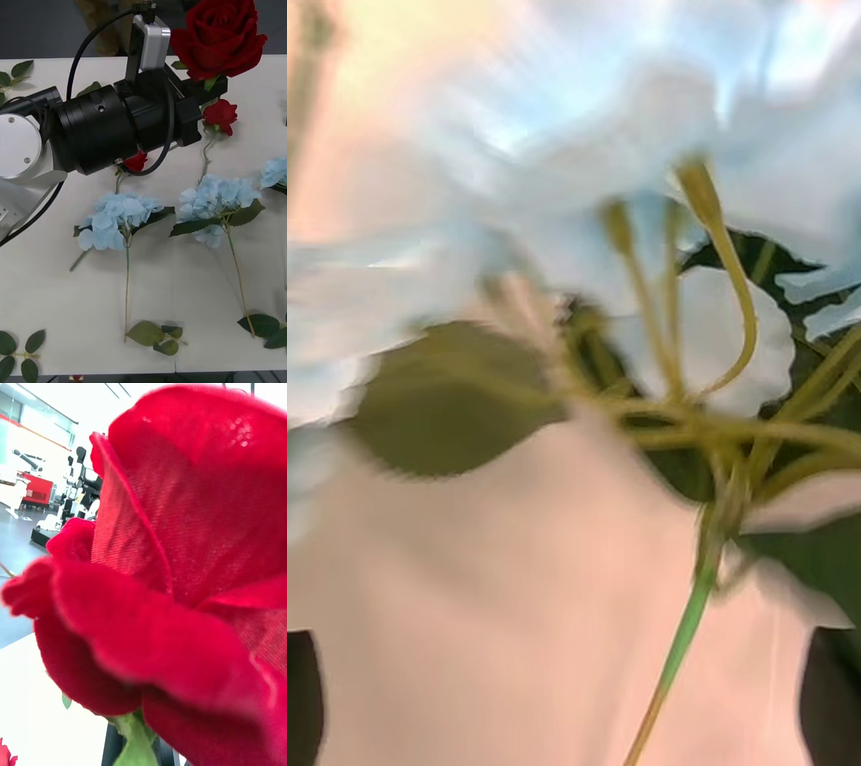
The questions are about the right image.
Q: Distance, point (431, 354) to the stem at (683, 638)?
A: approx. 111 mm
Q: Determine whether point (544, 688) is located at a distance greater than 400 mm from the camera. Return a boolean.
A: false
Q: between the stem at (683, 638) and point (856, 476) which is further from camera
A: the stem at (683, 638)
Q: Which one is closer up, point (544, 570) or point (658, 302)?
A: point (658, 302)
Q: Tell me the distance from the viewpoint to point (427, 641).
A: approx. 229 mm
